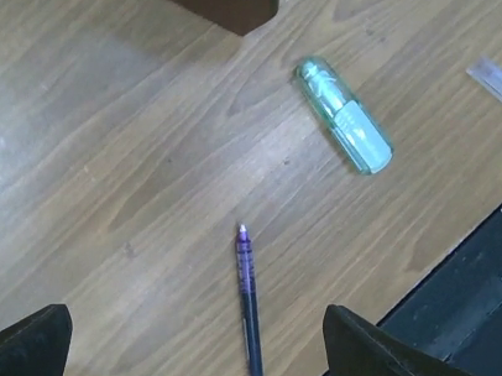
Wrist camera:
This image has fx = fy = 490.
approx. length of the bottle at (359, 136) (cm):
9
